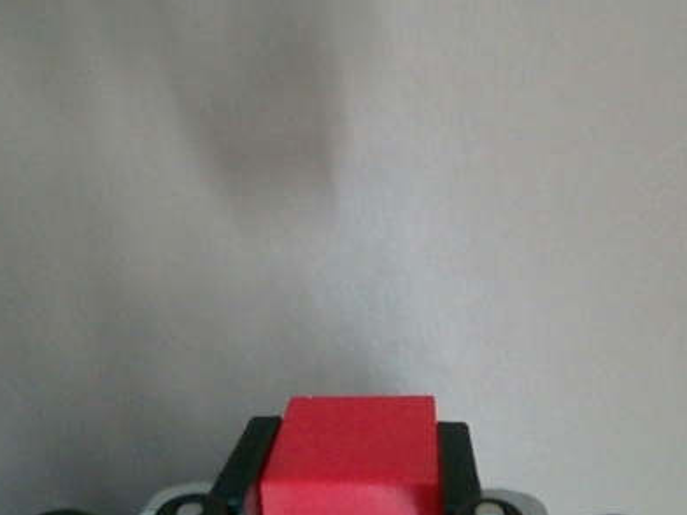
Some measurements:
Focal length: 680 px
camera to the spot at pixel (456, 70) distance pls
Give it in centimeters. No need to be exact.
roughly 23 cm
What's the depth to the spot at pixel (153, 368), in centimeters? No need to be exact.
roughly 27 cm
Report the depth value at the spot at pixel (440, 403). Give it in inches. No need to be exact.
roughly 11 in
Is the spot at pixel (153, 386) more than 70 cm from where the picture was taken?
no
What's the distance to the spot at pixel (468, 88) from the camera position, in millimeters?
roughly 232 mm
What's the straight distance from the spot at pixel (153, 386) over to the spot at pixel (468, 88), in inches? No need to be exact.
roughly 7 in
